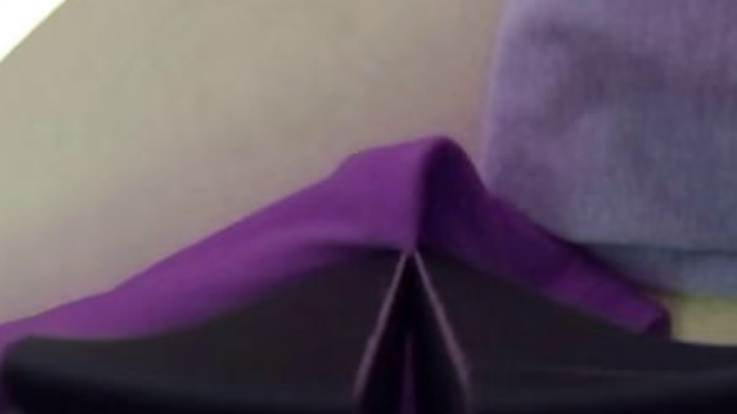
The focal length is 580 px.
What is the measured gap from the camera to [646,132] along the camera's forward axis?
121mm

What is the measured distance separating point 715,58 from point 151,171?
0.674ft

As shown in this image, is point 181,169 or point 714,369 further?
point 181,169

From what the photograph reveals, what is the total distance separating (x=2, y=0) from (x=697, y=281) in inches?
13.34

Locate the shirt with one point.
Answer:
(276, 239)

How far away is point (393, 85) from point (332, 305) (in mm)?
118

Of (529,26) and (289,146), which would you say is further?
(289,146)

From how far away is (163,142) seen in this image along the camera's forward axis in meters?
0.222

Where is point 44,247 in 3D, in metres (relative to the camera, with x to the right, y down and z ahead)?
(-0.171, 0.028, 0.274)

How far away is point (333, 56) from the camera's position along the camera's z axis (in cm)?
18.4

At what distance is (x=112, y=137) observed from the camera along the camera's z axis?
236 millimetres

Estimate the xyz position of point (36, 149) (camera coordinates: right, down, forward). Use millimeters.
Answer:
(-172, -23, 265)

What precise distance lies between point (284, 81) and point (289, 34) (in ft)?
0.053

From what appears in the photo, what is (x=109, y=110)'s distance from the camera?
0.769ft

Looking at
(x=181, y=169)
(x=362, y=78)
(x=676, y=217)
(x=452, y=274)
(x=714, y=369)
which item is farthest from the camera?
(x=181, y=169)

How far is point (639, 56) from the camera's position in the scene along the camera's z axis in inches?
4.39

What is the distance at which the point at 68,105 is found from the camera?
24.7 centimetres

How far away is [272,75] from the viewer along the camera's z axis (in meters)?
0.195
